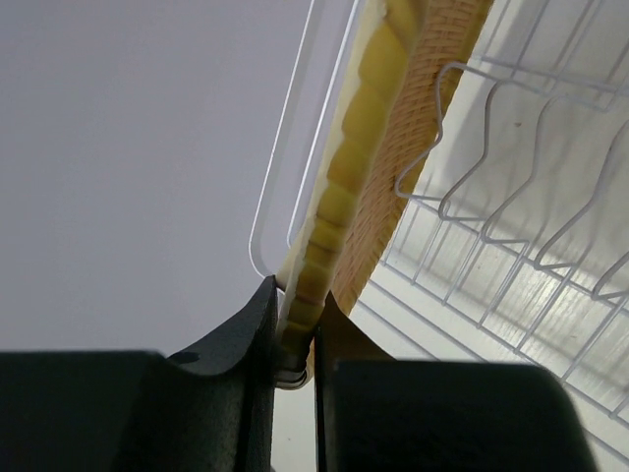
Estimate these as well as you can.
Prompt: I want to know how far the spot at x=306, y=330 is from the camera.
Response: As far as I can tell, the spot at x=306, y=330 is 102 mm from the camera.

Prompt: Where in the image do you see any wavy dividers, and how far from the camera (in millimetres)? Write "not visible" for anything that's not in the picture.
Response: x=491, y=167, 271 mm

Prompt: Quick check: how far is the spot at x=565, y=370 from the spot at x=224, y=53?
Response: A string stretched from the spot at x=565, y=370 to the spot at x=224, y=53 would measure 327 mm.

